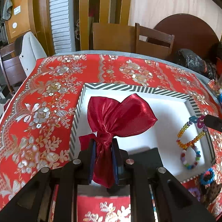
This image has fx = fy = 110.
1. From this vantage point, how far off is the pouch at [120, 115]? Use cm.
11.4 centimeters.
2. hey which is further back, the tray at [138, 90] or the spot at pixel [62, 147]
The tray at [138, 90].
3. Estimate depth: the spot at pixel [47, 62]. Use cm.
37.2 centimeters.
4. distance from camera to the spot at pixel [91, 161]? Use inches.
3.2 inches.
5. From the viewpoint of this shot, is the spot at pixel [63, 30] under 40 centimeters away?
Nope.
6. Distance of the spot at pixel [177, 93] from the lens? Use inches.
10.4 inches.
